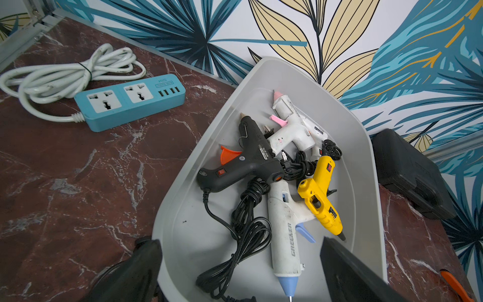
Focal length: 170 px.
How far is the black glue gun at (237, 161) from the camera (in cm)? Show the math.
True span ~ 14.2 cm
Opposite edges: (198, 183), (269, 144)
Apparent span = sqrt((269 - 198)**2 + (183 - 144)**2) = 81 px
Depth = focal length * true span / apparent span = 170 * 14.2 / 81 = 29.8 cm
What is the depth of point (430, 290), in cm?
40.6
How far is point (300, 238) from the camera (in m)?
0.317
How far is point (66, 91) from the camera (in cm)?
24.4
